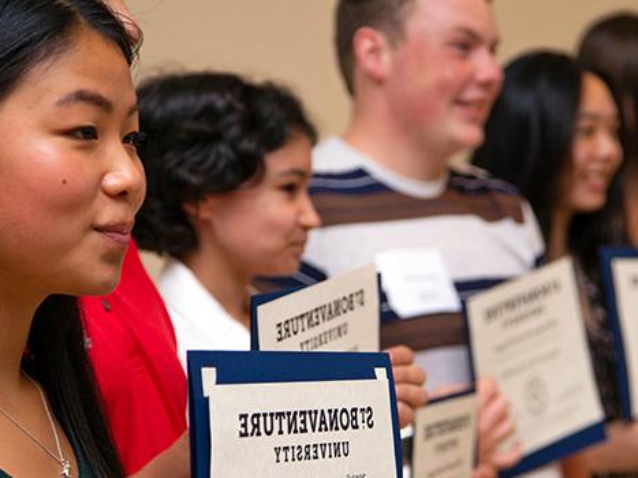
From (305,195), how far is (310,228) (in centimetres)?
6

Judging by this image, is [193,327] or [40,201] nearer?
[40,201]

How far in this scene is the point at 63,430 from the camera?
5.29ft

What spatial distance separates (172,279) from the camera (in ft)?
7.66

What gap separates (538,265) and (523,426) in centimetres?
41

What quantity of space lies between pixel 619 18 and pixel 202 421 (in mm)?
2743

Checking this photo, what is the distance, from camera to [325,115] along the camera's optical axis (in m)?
3.83

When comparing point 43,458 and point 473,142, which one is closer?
point 43,458

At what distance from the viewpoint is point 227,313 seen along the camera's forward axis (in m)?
2.34

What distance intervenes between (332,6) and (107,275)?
2454mm

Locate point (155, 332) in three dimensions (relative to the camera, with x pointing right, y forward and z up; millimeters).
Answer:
(-221, 1942, -126)

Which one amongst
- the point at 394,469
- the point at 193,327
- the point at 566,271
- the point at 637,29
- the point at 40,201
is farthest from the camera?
the point at 637,29

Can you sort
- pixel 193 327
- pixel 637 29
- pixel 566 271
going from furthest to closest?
pixel 637 29 > pixel 566 271 > pixel 193 327

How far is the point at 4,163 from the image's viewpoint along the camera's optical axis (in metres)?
1.39

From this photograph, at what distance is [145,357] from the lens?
1.91 metres

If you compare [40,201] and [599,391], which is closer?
[40,201]

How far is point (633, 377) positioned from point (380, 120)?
0.84 metres

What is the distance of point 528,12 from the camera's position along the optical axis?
443 centimetres

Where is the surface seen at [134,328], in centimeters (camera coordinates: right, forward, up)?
(-24, 191, -12)

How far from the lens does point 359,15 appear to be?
3.11m

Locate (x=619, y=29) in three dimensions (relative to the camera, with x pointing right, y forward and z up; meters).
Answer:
(0.82, 3.85, 0.57)

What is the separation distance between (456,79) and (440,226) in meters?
0.32

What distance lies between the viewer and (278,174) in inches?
96.1
